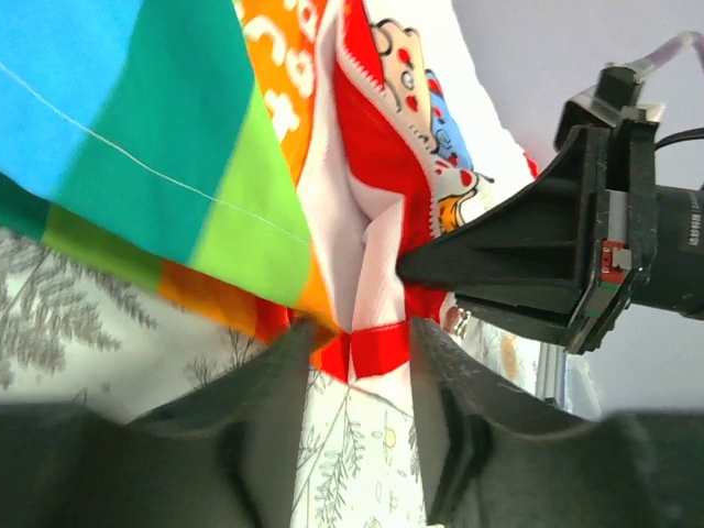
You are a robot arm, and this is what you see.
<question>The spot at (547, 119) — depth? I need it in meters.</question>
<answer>Estimated at 0.513 m.</answer>
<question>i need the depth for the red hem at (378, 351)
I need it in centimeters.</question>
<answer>Close to 21.0 cm.</answer>
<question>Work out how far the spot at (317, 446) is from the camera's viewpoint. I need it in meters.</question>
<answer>It's roughly 0.185 m from the lens.</answer>
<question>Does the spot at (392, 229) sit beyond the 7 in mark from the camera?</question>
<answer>yes</answer>
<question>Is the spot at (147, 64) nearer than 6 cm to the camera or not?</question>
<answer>no</answer>
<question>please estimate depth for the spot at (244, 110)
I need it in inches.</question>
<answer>Approximately 6.0 in.</answer>
